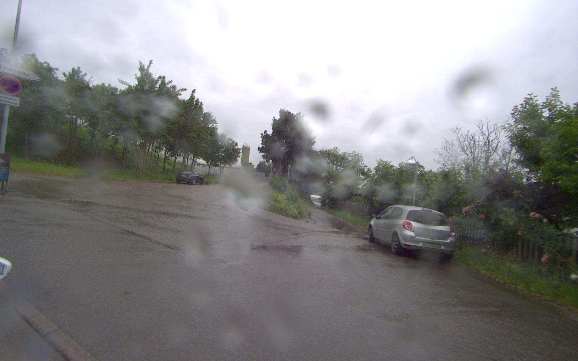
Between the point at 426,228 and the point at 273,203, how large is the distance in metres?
10.8

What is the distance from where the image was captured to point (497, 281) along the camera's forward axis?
7.16 m

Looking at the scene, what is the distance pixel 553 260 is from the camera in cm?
691

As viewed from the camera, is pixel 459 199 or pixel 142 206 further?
pixel 142 206

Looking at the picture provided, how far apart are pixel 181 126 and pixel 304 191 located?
39.9 meters

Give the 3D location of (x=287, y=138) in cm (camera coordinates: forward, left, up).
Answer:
(3798, 43, 622)

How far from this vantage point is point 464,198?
415 inches

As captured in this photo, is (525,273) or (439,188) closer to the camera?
(525,273)

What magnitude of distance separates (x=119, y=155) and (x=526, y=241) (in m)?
60.4

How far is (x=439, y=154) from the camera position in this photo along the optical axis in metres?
25.4

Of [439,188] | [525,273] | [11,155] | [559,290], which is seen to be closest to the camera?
[559,290]

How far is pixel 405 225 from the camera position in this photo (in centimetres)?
867

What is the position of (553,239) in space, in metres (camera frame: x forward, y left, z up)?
(6.93, -6.13, -1.14)

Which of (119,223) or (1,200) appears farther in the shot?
(1,200)

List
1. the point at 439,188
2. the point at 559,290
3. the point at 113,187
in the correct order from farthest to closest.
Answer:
the point at 113,187 → the point at 439,188 → the point at 559,290

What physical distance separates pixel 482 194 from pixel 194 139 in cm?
3238

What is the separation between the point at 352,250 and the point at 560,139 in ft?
21.5

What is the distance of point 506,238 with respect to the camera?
811cm

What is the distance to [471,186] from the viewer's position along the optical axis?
1073 cm

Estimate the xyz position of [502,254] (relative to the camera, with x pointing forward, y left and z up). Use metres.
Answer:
(8.36, -5.97, -1.80)

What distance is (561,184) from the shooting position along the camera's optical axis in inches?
351

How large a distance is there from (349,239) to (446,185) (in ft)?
12.5

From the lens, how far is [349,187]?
93.4 ft
